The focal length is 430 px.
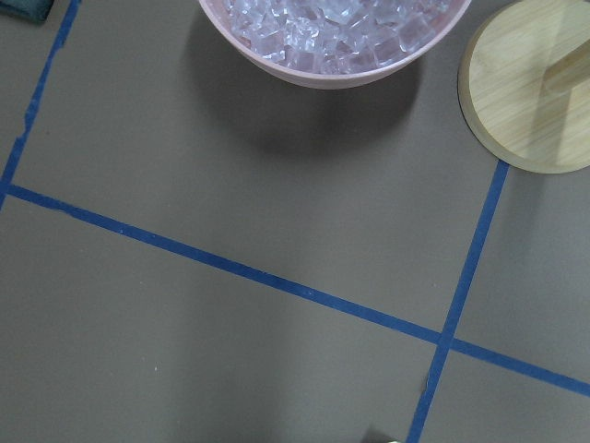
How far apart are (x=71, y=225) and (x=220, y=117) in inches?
6.26

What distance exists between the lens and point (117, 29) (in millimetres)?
378

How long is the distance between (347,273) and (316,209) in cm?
6.1

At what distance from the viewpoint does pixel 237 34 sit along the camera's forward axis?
1.034 feet

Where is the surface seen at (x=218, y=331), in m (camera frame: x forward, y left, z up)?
(0.360, 0.065, -0.094)

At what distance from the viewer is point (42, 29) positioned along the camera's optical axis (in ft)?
1.245

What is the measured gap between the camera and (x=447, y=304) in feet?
1.172

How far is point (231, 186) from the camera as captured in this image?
367 millimetres

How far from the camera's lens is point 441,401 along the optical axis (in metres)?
0.353

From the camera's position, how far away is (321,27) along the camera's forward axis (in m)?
0.320

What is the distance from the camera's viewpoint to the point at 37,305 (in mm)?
364

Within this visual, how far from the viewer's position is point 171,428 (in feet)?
1.167

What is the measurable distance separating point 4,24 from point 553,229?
0.514 meters

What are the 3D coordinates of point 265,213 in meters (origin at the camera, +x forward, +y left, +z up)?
(0.365, 0.027, 0.006)

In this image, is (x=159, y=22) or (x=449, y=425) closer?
(x=449, y=425)

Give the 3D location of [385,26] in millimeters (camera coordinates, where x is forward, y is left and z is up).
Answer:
(318, -67, 144)

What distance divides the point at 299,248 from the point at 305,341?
7.8 cm

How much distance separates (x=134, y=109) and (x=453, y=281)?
312 millimetres

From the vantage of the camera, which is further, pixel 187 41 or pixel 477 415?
pixel 187 41

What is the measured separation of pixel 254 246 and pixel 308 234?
47 mm
